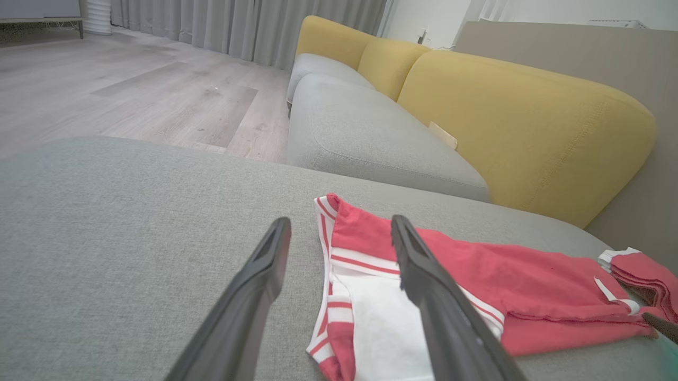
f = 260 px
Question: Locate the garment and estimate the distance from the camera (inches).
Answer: <476, 274>, 10 inches

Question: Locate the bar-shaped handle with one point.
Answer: Not in frame

